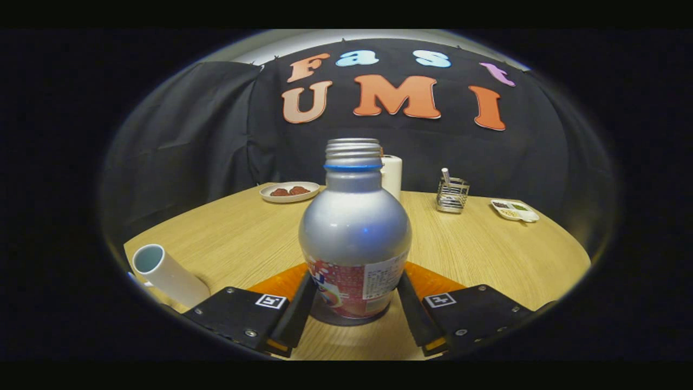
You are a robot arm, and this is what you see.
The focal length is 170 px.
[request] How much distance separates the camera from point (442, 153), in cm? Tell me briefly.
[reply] The range from the camera to point (442, 153) is 60.6 centimetres.
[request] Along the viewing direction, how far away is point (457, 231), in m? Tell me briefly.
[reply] Point (457, 231) is at a depth of 0.334 metres.
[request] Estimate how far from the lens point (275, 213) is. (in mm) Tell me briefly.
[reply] Point (275, 213) sits 482 millimetres from the camera.
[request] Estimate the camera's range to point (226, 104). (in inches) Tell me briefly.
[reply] The range from the camera to point (226, 104) is 26.5 inches.
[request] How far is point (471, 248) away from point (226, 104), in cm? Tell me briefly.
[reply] The distance from point (471, 248) to point (226, 104) is 130.1 centimetres.
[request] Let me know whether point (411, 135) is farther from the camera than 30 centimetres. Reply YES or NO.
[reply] YES
